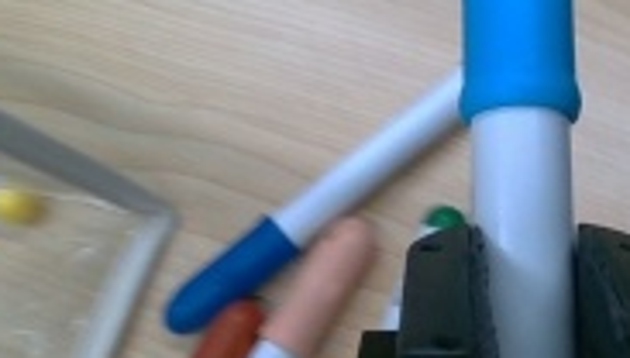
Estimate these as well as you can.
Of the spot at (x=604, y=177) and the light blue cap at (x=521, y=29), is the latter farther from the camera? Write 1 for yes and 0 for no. 0
